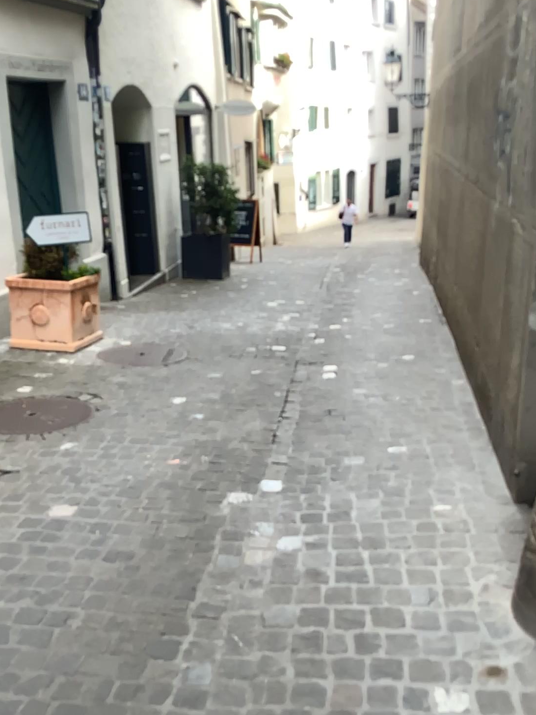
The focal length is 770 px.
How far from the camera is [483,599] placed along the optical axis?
8.33 ft

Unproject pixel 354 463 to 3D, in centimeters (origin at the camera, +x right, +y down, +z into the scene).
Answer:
(42, 51, 373)

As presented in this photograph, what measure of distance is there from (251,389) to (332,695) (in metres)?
2.90

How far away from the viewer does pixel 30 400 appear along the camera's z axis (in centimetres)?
473

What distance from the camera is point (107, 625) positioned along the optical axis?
2462 millimetres

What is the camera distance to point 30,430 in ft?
13.9

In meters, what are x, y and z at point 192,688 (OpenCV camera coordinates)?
(-0.21, 0.94, 2.17)

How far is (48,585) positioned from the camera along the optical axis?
2.69m

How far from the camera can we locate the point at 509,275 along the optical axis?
3.51m

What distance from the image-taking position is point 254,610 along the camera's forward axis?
2546mm

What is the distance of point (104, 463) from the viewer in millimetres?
3782

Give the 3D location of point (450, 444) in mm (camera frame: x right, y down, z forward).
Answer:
(924, 443, 3891)

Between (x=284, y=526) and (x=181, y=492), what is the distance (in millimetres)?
568

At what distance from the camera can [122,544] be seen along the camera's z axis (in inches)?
118
